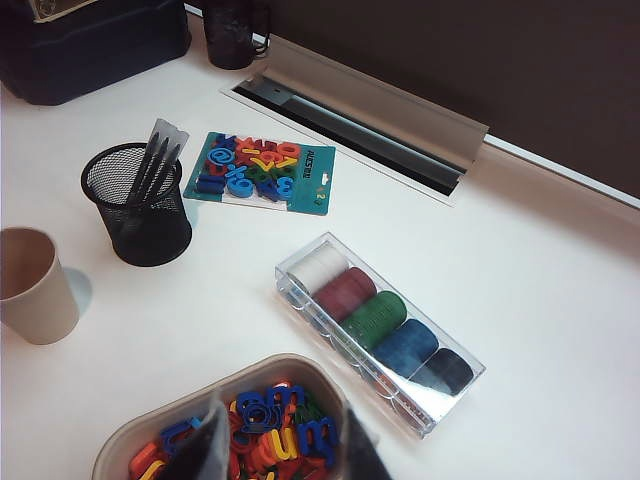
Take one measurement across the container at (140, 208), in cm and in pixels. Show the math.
Real span ≈ 12.9 cm
Edges: (116, 146), (173, 259)
Span in pixels = sqrt((173 - 116)^2 + (259 - 146)^2) = 127 px
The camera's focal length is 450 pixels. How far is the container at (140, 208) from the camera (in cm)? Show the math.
Depth = focal length * real span / span in pixels = 450 * 12.9 / 127 = 45.7 cm
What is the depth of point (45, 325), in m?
0.40
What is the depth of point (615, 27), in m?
0.49
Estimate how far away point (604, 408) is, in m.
0.43
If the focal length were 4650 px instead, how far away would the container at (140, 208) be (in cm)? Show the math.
Depth = focal length * real span / span in pixels = 4650 * 12.9 / 127 = 472.3 cm
